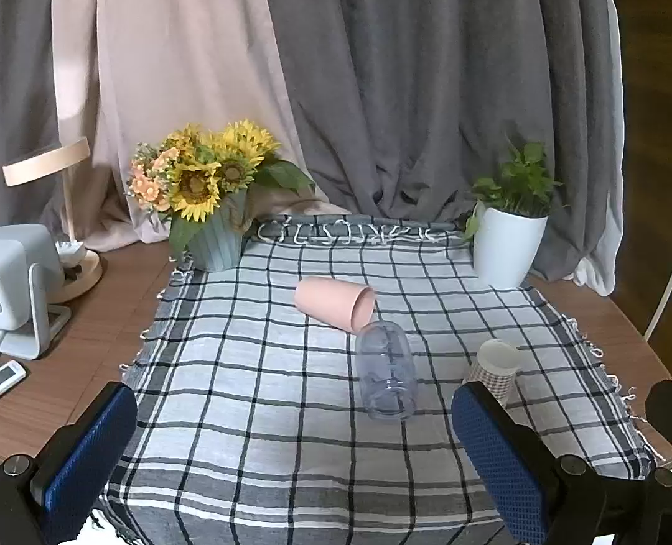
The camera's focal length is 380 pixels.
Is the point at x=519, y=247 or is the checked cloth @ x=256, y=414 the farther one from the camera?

Measured from the camera, the farther of the point at x=519, y=247 and the checked cloth @ x=256, y=414 is the point at x=519, y=247.

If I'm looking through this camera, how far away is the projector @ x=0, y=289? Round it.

As far as I can tell, the projector @ x=0, y=289 is 0.38m from the camera.

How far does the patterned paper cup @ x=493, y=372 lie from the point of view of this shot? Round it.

The patterned paper cup @ x=493, y=372 is at a depth of 0.39m.

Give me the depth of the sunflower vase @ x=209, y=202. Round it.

The depth of the sunflower vase @ x=209, y=202 is 0.55m.

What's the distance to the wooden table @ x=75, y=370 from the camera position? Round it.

Relative to the camera, the wooden table @ x=75, y=370 sits at a depth of 0.46m.

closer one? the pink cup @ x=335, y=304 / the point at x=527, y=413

The pink cup @ x=335, y=304 and the point at x=527, y=413 differ in depth, and the closer of them is the point at x=527, y=413.

